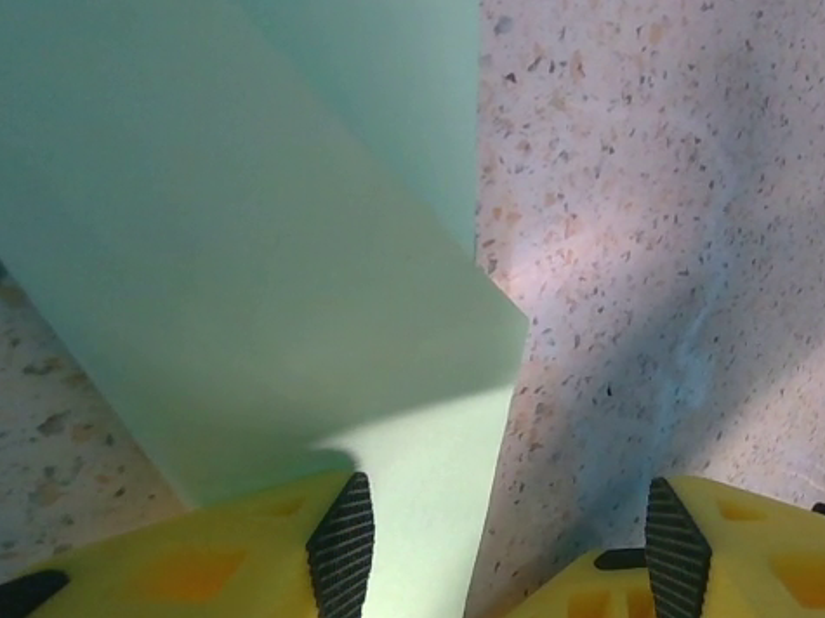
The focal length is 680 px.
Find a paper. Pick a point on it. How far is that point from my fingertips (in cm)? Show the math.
Where the fingertips would meet: pixel (509, 504), depth ≈ 9.3 cm
Paper: pixel (259, 188), depth ≈ 7.6 cm
Forward = object depth - fingertip depth = 7.6 - 9.3 = -1.7 cm
Right of the fingertips ≈ -2.8 cm
Down from the fingertips ≈ -4.2 cm
Straight-line distance = √(forward² + right² + down²) = √((-1.7)² + (-2.8)² + (-4.2)²) = 5.3 cm
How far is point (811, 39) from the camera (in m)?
0.183
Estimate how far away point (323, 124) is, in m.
0.081
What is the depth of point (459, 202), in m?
0.104
